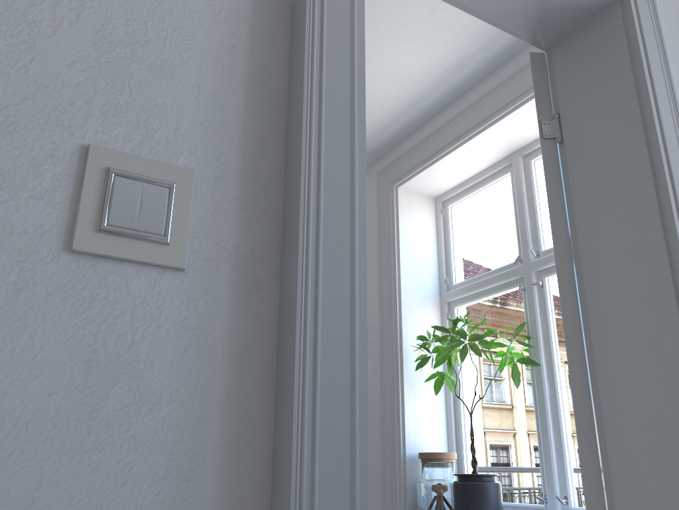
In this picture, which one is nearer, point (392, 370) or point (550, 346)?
point (550, 346)

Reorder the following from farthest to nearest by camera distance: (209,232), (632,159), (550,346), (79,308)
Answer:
1. (550,346)
2. (632,159)
3. (209,232)
4. (79,308)

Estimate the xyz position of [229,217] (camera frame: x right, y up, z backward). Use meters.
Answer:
(-0.14, 0.05, -0.73)

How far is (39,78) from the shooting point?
2.17 feet

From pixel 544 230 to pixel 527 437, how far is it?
3.39ft

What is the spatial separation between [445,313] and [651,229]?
7.57 ft

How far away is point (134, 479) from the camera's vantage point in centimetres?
59

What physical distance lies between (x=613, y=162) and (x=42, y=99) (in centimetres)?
118

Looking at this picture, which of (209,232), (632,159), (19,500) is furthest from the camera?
(632,159)

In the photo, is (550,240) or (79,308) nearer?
(79,308)

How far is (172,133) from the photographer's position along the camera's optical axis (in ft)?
2.38

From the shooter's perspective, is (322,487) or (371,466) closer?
(322,487)

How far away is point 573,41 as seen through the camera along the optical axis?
151cm

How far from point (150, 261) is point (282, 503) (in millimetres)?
300

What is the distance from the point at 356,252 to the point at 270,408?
0.72ft

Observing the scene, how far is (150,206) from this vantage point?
2.19 feet

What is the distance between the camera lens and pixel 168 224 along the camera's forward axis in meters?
0.68

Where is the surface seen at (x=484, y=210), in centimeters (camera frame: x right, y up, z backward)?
(85, 29, -344)

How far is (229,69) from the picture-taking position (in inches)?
31.4

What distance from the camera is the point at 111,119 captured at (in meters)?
0.69

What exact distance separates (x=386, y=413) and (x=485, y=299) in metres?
0.85

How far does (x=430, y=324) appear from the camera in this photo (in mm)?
3463

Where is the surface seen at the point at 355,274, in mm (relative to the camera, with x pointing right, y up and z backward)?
(20, -19, -744)
